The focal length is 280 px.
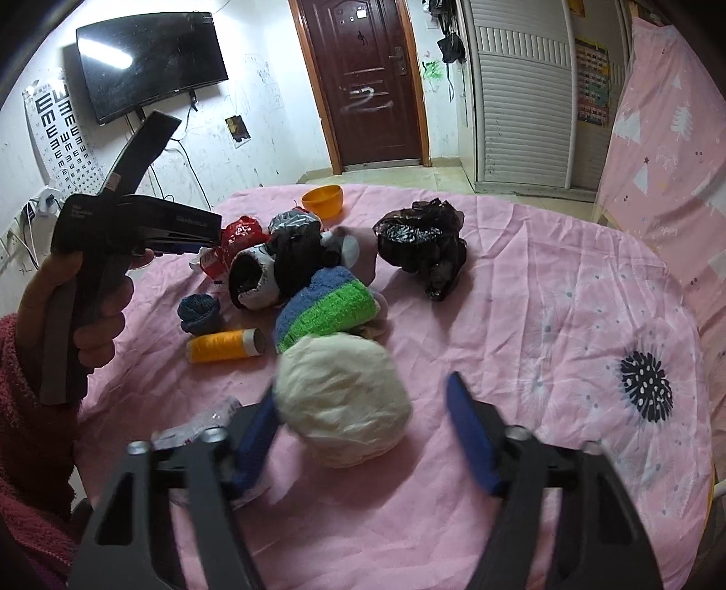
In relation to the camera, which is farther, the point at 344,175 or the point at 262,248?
the point at 344,175

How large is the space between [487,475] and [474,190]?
208.1 cm

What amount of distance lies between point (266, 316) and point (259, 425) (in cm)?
10.9

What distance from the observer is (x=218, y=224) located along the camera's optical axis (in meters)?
0.174

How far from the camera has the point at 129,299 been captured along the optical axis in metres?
0.149

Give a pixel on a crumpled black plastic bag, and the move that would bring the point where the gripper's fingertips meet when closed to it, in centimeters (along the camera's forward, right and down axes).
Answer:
(424, 243), offset (2.8, 3.4, -7.6)

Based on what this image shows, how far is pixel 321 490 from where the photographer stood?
0.103 metres

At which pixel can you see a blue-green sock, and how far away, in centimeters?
(327, 313), 13.0 centimeters

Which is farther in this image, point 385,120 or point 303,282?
point 385,120

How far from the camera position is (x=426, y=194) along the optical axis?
0.251 m

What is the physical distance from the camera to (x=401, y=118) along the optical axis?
1.948m

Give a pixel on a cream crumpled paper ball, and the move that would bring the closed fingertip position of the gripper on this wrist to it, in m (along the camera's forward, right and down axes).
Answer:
[343, 400], offset (-0.035, -0.009, -0.005)

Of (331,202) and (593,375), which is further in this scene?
(331,202)

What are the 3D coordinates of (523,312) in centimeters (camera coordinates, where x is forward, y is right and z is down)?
(14.7, 9.4, 0.1)

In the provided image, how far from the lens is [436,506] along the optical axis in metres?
0.090

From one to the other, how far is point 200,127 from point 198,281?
144.9cm

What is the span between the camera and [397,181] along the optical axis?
6.761 feet

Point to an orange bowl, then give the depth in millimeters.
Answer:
(323, 199), 264 millimeters

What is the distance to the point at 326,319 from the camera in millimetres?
129

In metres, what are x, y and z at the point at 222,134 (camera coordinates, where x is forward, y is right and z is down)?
(1.241, -0.841, -1.037)

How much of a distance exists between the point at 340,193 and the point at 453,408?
21.8cm

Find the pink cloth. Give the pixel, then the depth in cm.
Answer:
[522,318], 14.5 cm

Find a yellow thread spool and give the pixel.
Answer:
[223, 346]
